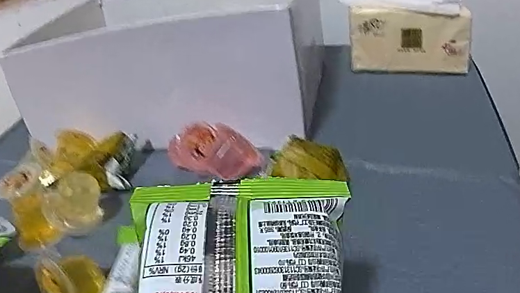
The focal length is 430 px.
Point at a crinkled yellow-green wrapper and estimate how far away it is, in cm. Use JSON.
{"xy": [306, 157], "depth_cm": 27.0}
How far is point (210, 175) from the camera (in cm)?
33.3
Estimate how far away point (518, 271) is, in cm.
21.1
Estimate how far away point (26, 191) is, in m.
0.32
